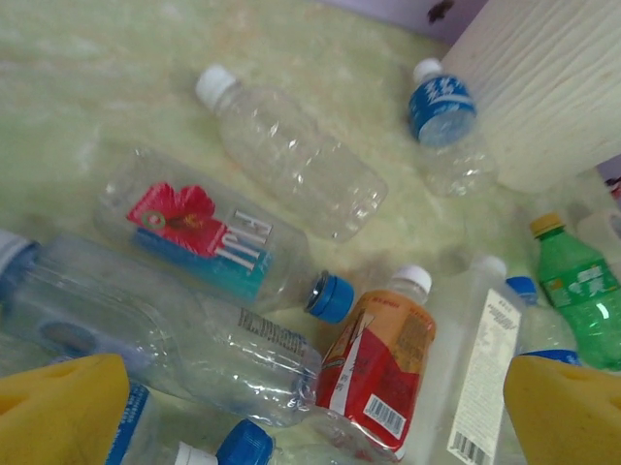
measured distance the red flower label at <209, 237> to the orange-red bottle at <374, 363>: 12 cm.
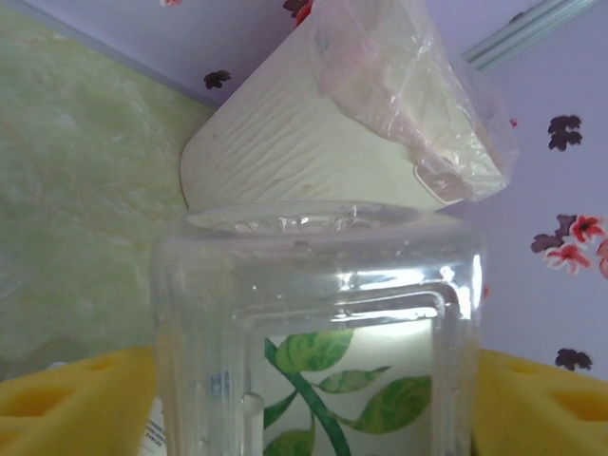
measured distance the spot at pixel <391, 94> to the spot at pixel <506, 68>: 47 cm.
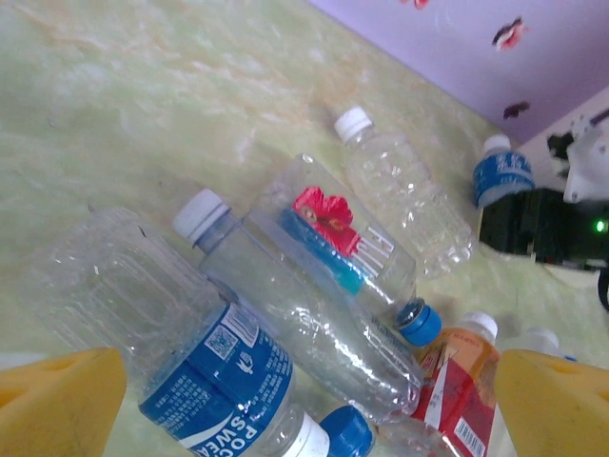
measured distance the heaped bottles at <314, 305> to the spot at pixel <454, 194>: 30 cm.
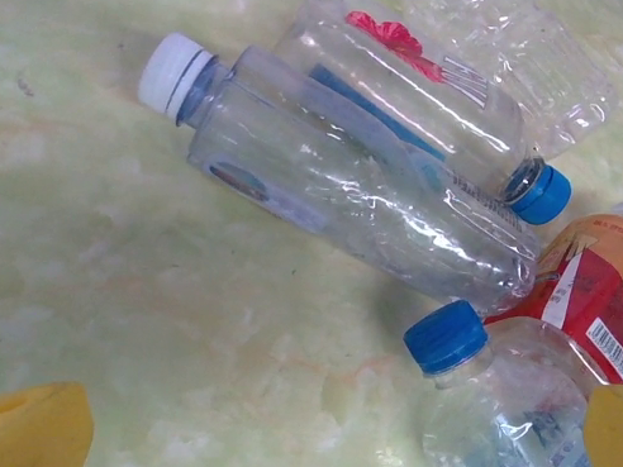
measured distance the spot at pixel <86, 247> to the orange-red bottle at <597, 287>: 21 cm.
